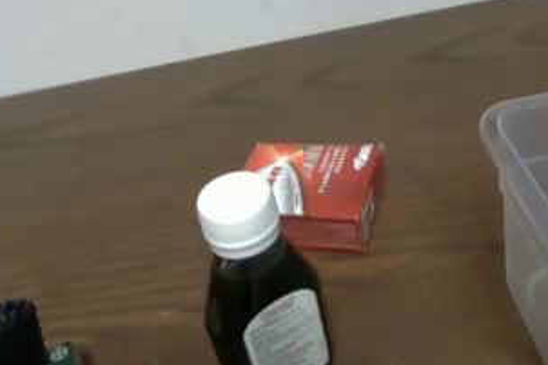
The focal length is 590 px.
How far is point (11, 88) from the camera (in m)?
0.60
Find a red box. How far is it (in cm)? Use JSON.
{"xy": [325, 177], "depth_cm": 35.1}
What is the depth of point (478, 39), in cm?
54.9
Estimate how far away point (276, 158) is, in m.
0.37
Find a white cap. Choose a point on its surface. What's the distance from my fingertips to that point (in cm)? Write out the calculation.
Where the fingertips would meet: at (301, 326), depth: about 9.5 cm
White cap: at (236, 200), depth: about 22.2 cm
Ahead = object depth - fingertip depth = 22.2 - 9.5 = 12.7 cm
Right of the fingertips: about -2.6 cm
Down from the fingertips: about -0.3 cm
Total distance = sqrt(ahead^2 + right^2 + down^2) = sqrt(12.7^2 + (-2.6)^2 + (-0.3)^2) = 13.0 cm
